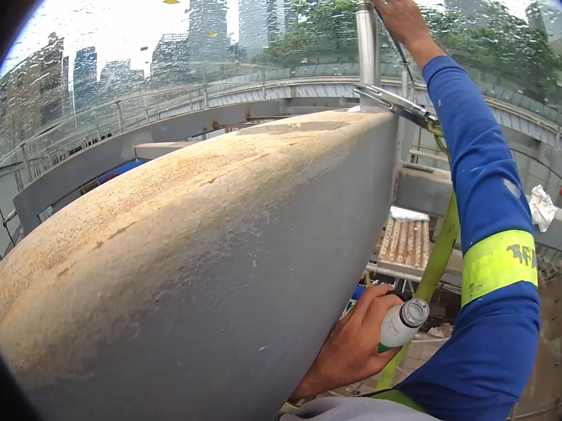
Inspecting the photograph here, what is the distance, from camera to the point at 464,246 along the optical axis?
151 millimetres

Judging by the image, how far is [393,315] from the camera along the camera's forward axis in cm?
18.8

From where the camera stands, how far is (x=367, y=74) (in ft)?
1.136

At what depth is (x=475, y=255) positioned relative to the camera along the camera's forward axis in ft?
0.438

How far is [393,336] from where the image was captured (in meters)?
0.176

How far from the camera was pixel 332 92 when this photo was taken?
2.586 meters

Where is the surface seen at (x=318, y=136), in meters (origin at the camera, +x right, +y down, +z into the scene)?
(0.021, -0.042, 0.117)

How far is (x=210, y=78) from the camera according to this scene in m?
1.790

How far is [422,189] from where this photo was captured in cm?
44.7

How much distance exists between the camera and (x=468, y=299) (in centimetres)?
12.8

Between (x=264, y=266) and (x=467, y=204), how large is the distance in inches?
7.85

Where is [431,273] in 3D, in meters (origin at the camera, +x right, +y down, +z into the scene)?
(0.329, 0.141, 0.377)

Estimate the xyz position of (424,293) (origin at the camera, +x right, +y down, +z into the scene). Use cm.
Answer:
(32.5, 19.4, 39.1)
